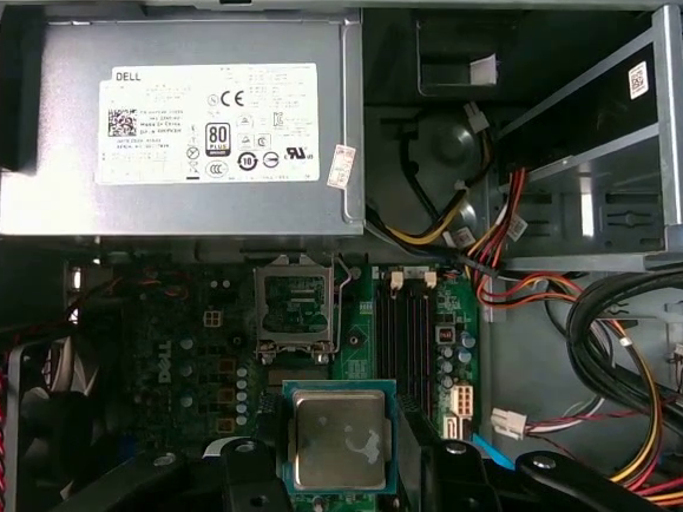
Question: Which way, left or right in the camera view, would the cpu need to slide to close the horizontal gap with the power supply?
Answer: left

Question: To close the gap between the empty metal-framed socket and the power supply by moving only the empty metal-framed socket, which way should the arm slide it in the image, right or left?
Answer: left

